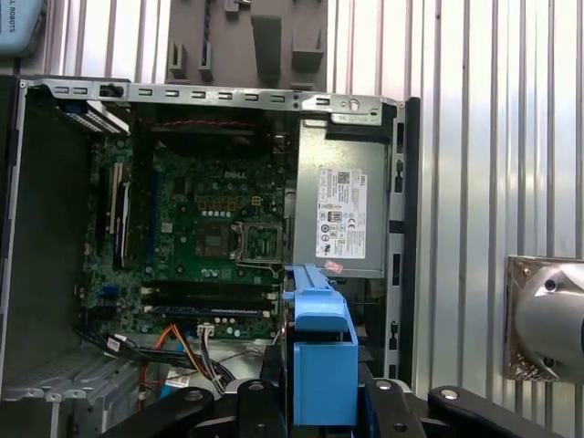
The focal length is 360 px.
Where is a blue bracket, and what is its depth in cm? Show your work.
Location: (325, 365)
Edges: (294, 348), (356, 342)
Size in pixels = sqrt((356 - 294)**2 + (348 - 342)**2) = 62 px
Physical size ~ 2.1 cm
Distance from the camera = focal length * physical size / size in pixels = 360 * 2.1 / 62 = 12.2 cm
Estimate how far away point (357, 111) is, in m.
0.304
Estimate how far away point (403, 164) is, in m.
0.306
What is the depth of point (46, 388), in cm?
31.0
